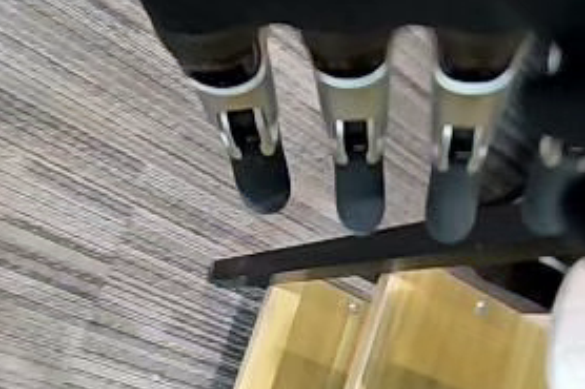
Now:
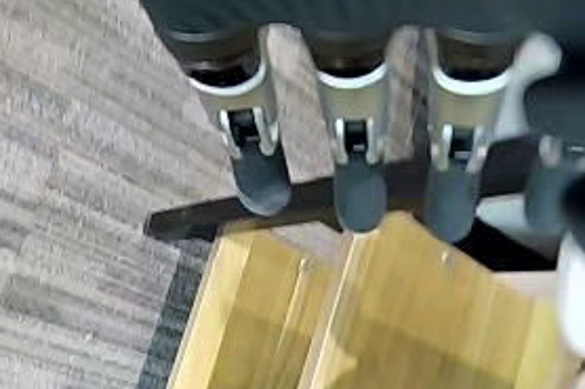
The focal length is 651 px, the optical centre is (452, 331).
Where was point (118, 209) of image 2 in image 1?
[185, 259]
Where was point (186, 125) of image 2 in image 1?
hidden
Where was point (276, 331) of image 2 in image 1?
[325, 372]
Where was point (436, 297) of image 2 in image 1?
[466, 347]
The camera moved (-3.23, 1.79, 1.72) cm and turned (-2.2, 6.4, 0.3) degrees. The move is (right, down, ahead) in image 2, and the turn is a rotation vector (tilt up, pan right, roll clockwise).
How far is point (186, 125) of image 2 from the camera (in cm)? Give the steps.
Same point in image 1: hidden, so can't triangulate
Estimated depth ≈ 61.5 cm
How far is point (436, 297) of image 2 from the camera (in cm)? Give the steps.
Same point in image 1: (466, 347)
Lens distortion: small
With the camera's turn undone = (466, 347) rotated by (2.2, -6.4, -0.3) degrees = (393, 322)
Disparity in x = 393 − 436 = -43 px
Pixels from centre = 393 − 452 = -59 px
Depth = (focal length × move right − pixels from centre × move ahead) / disparity = (651 × (-3.23) − (-59) × 1.72) / (-43) = (-2102.73 − (-101.48)) / (-43) = -2001.25 / (-43) = 46.5 cm
